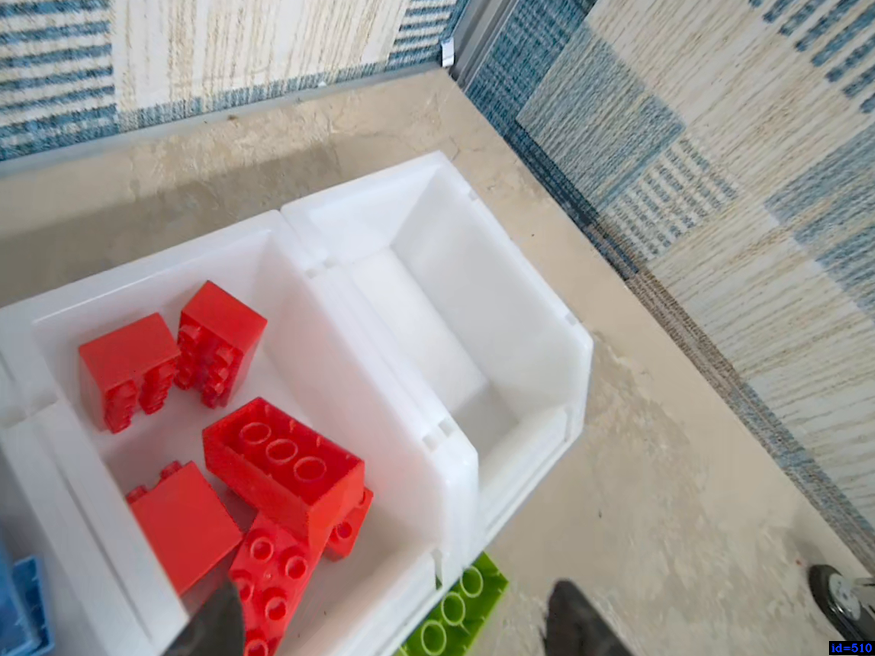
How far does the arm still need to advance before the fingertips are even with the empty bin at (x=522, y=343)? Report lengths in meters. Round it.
0.21
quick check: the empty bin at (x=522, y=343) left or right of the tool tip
right
